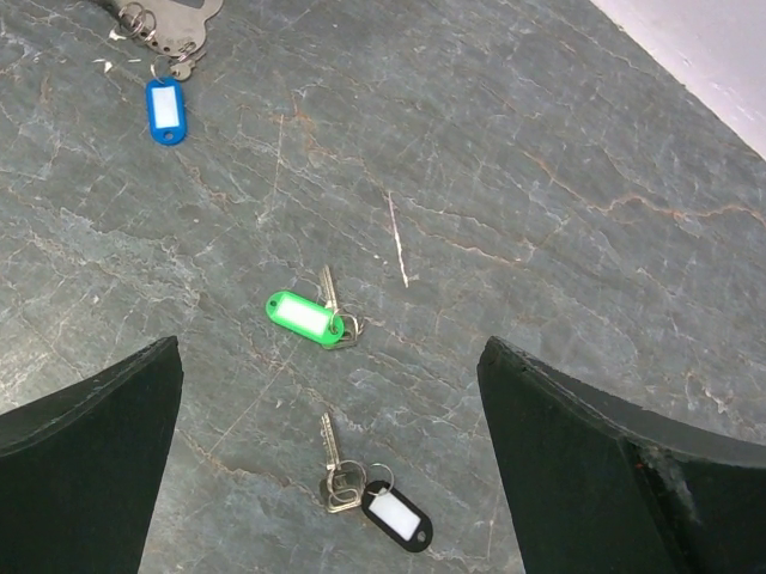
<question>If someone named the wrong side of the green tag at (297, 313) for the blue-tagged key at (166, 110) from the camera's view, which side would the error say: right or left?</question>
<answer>Right</answer>
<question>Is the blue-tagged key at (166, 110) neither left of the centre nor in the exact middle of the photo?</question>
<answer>No</answer>
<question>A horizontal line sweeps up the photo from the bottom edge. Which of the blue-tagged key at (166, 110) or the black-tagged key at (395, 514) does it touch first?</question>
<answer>The black-tagged key</answer>
